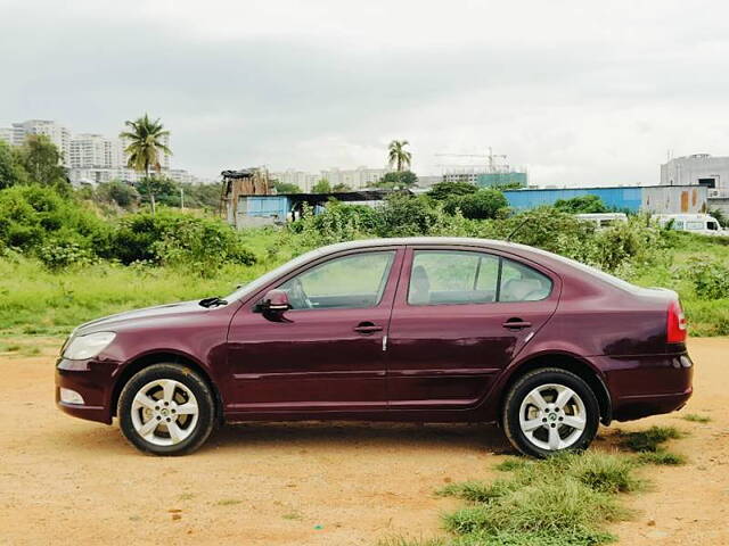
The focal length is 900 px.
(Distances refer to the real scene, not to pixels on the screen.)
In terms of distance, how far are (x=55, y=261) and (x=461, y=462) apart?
20.7m

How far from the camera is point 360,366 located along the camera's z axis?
6.41 m

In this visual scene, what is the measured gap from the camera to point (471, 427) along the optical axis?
749cm

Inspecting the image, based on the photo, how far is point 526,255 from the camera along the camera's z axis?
264 inches

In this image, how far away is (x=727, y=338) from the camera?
13547 millimetres

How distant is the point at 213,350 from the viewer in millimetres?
6473

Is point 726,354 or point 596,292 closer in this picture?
point 596,292

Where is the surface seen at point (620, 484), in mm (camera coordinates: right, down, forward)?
(1563, 1291, 5523)

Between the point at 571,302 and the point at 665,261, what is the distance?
17469 mm

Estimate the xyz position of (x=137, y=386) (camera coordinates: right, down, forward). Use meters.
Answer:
(-1.63, 0.81, 6.48)

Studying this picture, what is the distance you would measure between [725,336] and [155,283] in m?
12.2

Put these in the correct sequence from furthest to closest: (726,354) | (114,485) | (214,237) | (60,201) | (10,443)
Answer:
(60,201) → (214,237) → (726,354) → (10,443) → (114,485)

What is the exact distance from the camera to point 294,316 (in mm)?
6535

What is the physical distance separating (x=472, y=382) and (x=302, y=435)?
62.6 inches

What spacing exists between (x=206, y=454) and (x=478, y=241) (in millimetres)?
2573

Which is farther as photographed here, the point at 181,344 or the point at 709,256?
the point at 709,256

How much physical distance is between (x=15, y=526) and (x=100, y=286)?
15.5 m

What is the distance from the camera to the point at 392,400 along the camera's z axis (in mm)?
6438

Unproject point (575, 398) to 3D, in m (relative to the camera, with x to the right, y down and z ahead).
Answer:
(1.47, 0.88, 6.30)

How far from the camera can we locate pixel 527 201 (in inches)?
2931

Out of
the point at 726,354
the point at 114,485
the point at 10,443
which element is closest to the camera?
the point at 114,485

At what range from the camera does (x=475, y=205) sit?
64.2 m
